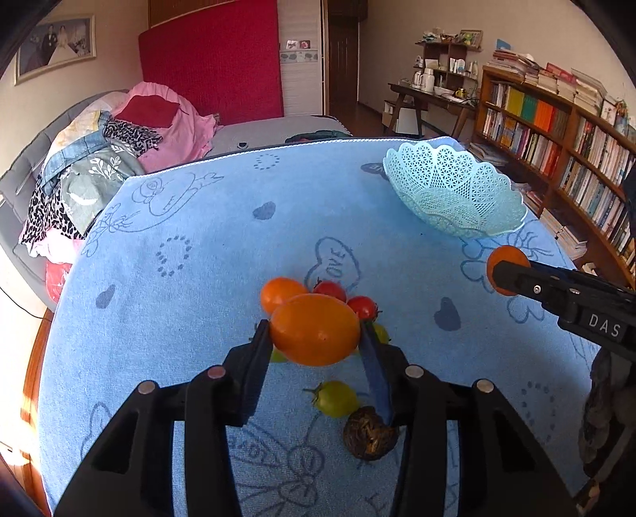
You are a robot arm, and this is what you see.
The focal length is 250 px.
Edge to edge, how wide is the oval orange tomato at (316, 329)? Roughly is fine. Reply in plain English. Somewhere near 41 mm.
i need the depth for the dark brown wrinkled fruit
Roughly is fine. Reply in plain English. 127 mm or so.
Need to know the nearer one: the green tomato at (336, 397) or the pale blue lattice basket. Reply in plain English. the green tomato
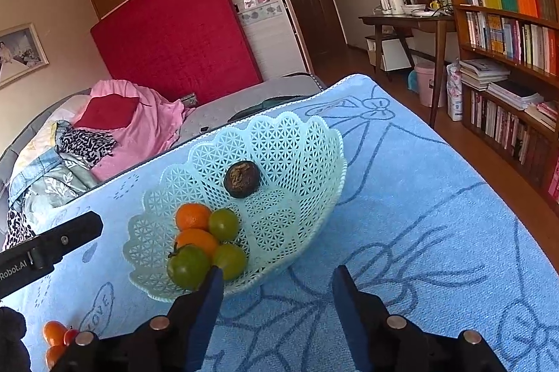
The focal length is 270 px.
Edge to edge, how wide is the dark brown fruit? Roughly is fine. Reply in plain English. Somewhere near 42 mm.
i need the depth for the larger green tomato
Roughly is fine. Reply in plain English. 184 mm or so.
